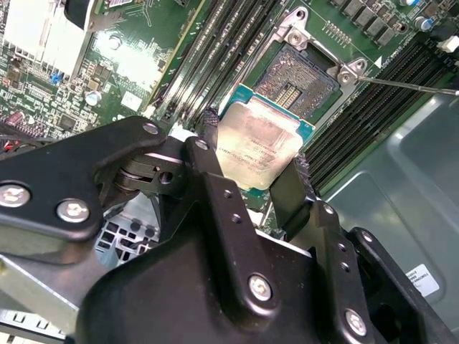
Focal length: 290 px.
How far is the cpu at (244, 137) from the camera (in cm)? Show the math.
Physical size ≈ 4.2 cm
Edges: (219, 122), (288, 163)
Size in the image = √((288 − 219)² + (163 − 122)²) = 80 px
Depth = focal length × physical size / size in the image = 290 × 4.2 / 80 = 15.2 cm
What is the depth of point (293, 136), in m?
0.141
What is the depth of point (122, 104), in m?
0.216
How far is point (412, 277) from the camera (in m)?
0.164
